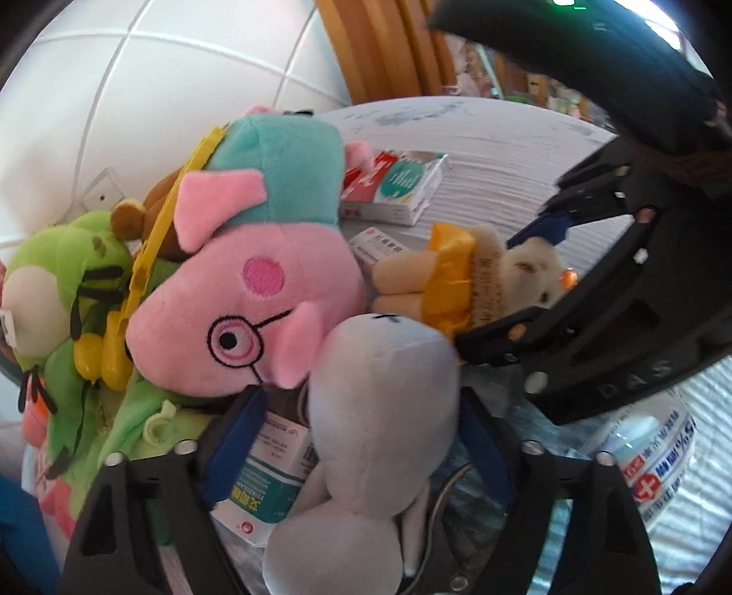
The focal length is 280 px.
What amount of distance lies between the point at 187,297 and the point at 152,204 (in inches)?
5.76

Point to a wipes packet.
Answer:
(654, 467)

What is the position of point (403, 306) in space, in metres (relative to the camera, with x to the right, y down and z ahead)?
(0.021, -0.003, 0.136)

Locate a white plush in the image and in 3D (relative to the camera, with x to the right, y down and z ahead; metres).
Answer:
(375, 408), at (0.005, 0.029, 0.084)

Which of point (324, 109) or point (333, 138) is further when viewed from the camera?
point (324, 109)

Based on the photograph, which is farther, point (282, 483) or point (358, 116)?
point (358, 116)

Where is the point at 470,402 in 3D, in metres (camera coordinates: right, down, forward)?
(0.042, 0.034, 0.098)

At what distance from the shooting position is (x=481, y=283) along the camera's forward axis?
0.126 m

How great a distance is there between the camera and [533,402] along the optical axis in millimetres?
63

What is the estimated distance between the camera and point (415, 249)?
19.6 cm

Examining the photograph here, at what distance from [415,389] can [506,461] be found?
0.124 ft

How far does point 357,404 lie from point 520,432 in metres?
0.086

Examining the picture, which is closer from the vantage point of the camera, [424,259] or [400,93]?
[424,259]

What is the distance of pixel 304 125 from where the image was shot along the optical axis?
14.2 centimetres

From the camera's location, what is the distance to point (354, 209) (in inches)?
9.03

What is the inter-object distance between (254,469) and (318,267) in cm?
9.2

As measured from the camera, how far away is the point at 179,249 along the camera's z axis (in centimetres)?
14.1

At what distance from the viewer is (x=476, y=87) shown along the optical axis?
82.1 cm

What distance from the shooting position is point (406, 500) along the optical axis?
8.8 cm
